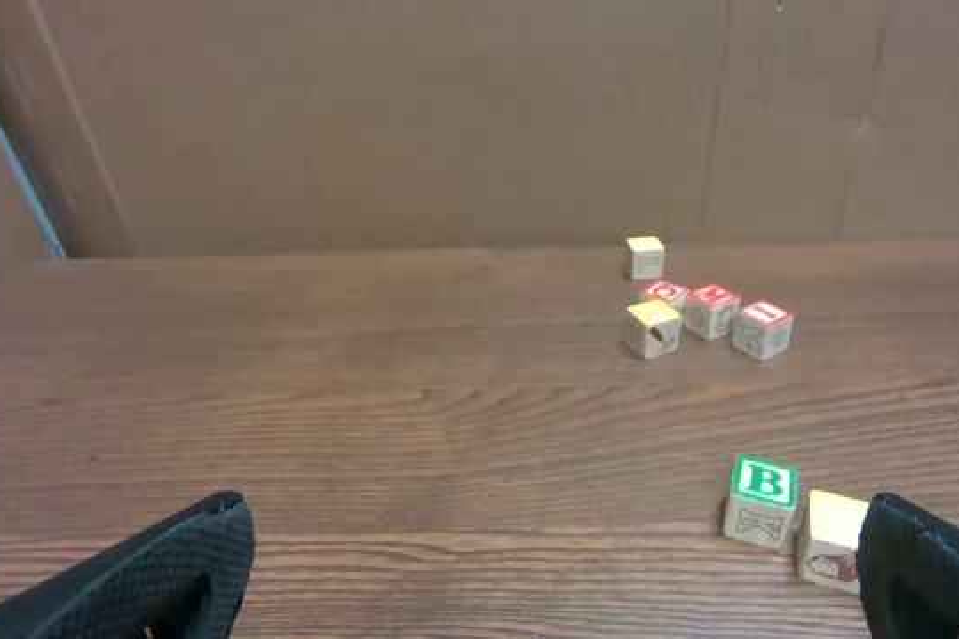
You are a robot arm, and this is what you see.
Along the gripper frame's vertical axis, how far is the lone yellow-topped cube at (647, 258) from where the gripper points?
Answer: The gripper's vertical error to the lone yellow-topped cube at (647, 258), expressed in its own frame, is 107 mm down.
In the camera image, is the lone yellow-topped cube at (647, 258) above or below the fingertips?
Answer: In the camera image, the lone yellow-topped cube at (647, 258) is above the fingertips.
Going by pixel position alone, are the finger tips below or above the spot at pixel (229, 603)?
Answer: In the picture, the finger tips are above the spot at pixel (229, 603).
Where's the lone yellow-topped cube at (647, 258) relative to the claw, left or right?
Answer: Relative to the gripper, the lone yellow-topped cube at (647, 258) is on the right.
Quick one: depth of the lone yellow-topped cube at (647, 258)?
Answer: The lone yellow-topped cube at (647, 258) lies at roughly 522 mm from the camera.
